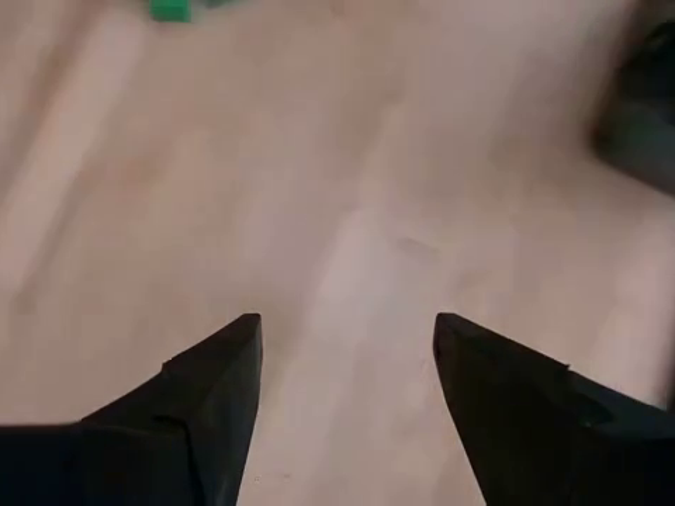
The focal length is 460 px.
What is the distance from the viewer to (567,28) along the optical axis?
42.4cm

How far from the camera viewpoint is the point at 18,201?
31.4 centimetres

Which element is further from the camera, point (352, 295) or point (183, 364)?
point (352, 295)

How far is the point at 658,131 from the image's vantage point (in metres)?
0.345

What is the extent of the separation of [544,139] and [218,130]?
0.278m

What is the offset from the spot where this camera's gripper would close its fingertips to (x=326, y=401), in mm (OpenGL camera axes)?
(-12, -93, -231)

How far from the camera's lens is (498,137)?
1.300 ft

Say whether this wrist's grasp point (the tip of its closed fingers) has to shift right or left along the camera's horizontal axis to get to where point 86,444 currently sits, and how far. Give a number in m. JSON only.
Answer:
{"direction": "left", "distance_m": 0.023}

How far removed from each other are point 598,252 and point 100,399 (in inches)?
16.34

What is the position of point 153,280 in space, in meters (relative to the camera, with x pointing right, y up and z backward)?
(-0.136, -0.020, -0.326)

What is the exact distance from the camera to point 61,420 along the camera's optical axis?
30.4cm

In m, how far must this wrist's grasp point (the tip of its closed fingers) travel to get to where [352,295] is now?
0.245

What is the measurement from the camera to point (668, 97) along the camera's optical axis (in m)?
0.331

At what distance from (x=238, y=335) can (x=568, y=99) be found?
425mm

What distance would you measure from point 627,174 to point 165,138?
0.388m

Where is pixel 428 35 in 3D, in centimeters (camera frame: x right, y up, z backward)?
(7.7, 18.7, -39.5)

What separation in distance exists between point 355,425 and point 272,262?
0.138 meters

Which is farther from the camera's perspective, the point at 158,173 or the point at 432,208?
the point at 432,208

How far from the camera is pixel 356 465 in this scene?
34.0cm

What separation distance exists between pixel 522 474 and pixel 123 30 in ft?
1.293

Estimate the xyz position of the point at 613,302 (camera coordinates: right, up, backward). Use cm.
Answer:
(23.3, -4.2, -39.7)

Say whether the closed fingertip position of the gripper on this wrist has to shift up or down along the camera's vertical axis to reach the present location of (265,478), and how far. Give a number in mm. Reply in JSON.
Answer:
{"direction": "down", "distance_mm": 146}

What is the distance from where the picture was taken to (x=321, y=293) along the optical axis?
0.349m

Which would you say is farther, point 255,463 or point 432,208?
point 432,208

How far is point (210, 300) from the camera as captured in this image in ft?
1.092
